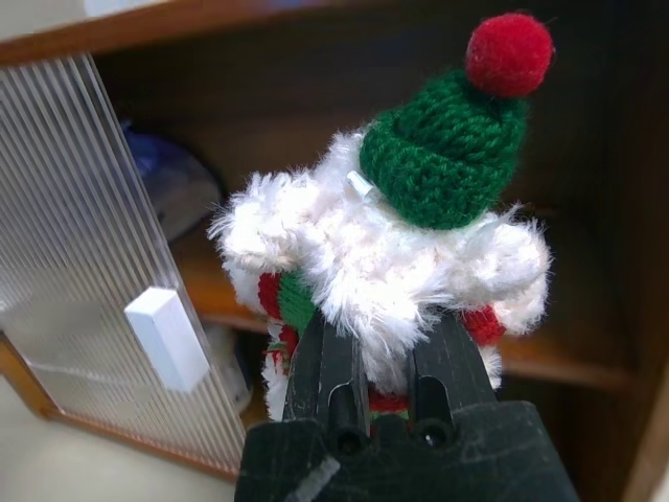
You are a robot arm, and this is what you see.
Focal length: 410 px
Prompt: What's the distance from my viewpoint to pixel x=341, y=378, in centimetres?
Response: 7.2 centimetres

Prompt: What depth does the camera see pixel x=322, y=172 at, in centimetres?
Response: 10.3 centimetres

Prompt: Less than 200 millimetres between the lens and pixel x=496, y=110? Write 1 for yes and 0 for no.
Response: 1

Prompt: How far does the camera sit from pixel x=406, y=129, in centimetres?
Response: 8.9 centimetres

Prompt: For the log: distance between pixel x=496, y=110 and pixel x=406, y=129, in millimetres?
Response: 18 millimetres

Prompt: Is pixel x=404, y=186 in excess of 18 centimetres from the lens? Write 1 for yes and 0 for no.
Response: 0

